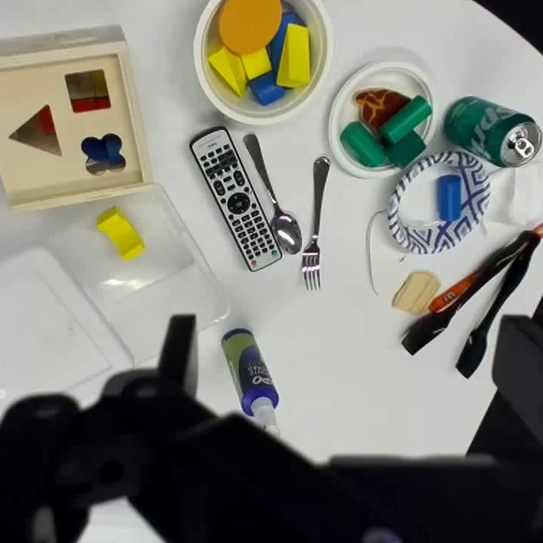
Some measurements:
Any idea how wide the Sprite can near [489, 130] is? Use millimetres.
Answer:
roughly 65 millimetres
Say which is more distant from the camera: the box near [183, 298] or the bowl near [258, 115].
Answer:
I think the box.
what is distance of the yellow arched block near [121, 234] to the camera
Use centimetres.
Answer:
It's 68.2 centimetres away.
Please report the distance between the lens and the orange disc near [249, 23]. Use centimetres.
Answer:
The orange disc near [249, 23] sits about 57.9 centimetres away.
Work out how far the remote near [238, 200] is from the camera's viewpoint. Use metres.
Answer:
I'd estimate 0.710 metres.
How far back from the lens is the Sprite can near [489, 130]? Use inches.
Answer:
Around 25.9 inches.
